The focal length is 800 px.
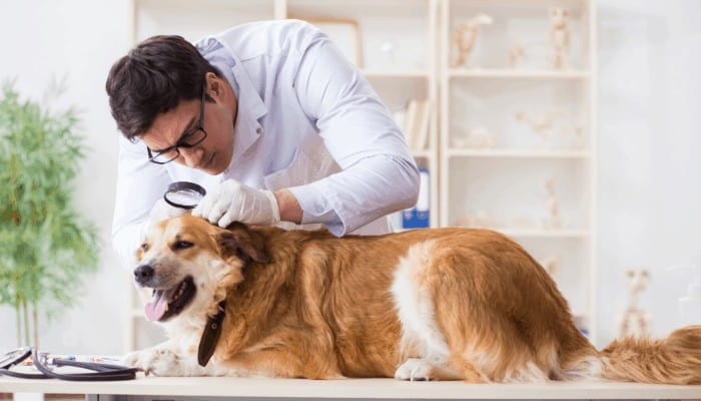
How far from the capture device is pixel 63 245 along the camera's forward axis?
175 inches

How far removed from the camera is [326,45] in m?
1.88

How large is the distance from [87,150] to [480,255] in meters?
3.91

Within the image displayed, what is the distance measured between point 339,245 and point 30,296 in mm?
3386

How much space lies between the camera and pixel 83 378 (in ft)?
3.92

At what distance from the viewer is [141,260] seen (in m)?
1.44

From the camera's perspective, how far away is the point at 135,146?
1904 millimetres

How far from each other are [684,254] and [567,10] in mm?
1638

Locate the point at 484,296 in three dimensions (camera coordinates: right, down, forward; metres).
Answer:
(0.22, 0.16, 1.31)

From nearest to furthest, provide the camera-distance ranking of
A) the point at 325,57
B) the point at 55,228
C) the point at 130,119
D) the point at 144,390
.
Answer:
the point at 144,390, the point at 130,119, the point at 325,57, the point at 55,228

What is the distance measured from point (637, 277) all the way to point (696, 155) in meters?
0.96

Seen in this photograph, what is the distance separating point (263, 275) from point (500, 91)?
12.1 ft

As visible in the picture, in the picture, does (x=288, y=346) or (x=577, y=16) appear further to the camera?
(x=577, y=16)

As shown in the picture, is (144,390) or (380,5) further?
(380,5)

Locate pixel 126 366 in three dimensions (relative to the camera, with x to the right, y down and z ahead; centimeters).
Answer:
(-37, 27, 133)

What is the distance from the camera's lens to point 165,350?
1.38 m

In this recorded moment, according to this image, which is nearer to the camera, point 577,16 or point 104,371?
point 104,371

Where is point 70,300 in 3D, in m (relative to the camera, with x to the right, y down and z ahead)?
(-1.61, 0.57, 4.62)

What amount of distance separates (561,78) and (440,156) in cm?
87

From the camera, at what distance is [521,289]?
1350 millimetres

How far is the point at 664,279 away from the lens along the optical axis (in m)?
4.88

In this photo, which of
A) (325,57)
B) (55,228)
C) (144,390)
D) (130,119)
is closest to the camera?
(144,390)

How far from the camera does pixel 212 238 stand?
4.60 ft
